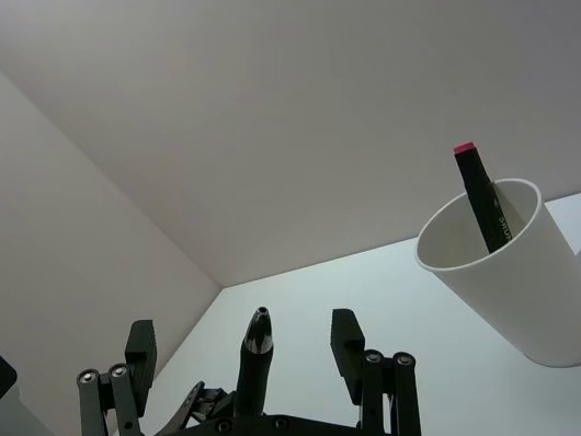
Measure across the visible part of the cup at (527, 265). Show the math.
Real size ≈ 7.5 cm
Opposite edges: (483, 318), (559, 229)
Apparent size = √((559 − 483)² + (318 − 229)²) = 117 px
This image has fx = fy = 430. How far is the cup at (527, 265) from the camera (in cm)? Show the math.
Depth = focal length × real size ÷ apparent size = 430 × 7.5 ÷ 117 = 27.6 cm
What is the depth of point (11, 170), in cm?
78.0
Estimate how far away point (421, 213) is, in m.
0.523
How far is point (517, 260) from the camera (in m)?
0.255
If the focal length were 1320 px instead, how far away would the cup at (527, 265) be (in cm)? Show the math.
Depth = focal length × real size ÷ apparent size = 1320 × 7.5 ÷ 117 = 84.6 cm
